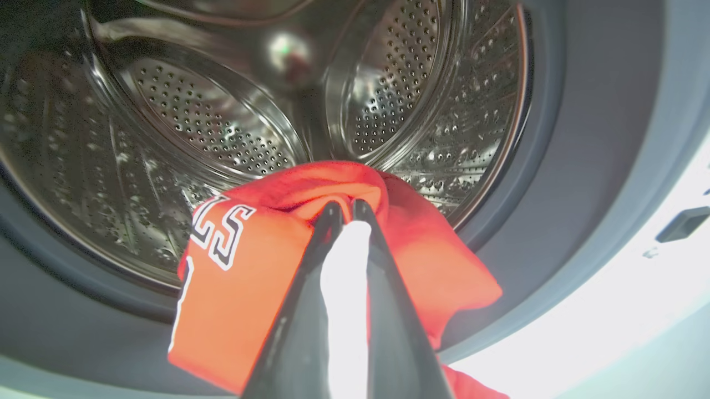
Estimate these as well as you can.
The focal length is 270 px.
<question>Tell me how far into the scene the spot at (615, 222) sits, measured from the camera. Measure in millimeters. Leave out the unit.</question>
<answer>123</answer>
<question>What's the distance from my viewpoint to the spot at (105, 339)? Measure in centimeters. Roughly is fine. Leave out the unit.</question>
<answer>16</answer>
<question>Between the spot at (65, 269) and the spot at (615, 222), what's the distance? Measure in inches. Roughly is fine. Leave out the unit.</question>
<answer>12</answer>
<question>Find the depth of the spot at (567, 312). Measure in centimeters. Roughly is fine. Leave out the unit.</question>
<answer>18</answer>
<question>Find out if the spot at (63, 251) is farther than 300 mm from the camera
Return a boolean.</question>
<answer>False</answer>
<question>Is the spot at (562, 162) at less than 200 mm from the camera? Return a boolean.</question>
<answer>True</answer>
